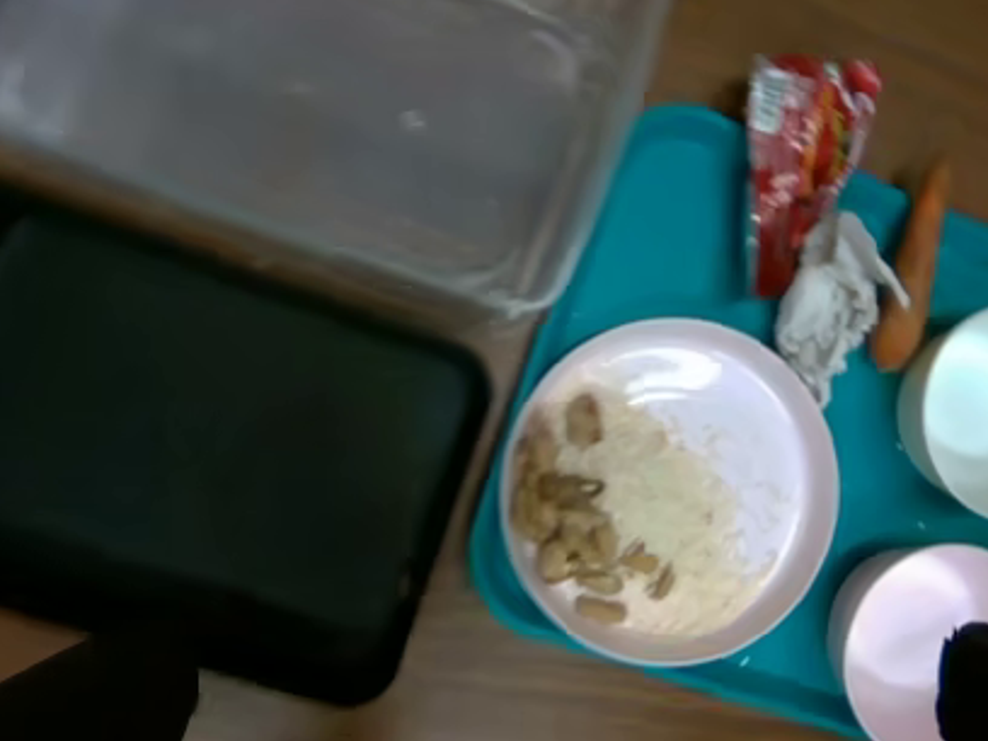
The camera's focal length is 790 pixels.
[INFO] lens-to-black tray near (156,444) distance: 40.1 cm
[INFO] TCP lateral offset to the black tray near (156,444): 21.1 cm to the left
